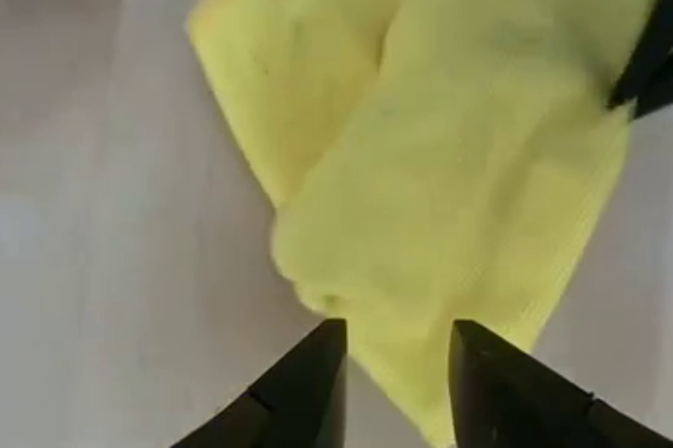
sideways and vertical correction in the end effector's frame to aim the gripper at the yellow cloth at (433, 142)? Right 0.018 meters, up 0.023 meters
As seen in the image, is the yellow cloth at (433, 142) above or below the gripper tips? Above
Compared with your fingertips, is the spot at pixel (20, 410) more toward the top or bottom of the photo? Bottom
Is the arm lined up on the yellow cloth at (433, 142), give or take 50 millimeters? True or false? True
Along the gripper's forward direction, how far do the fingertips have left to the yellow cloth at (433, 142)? 0.096 meters
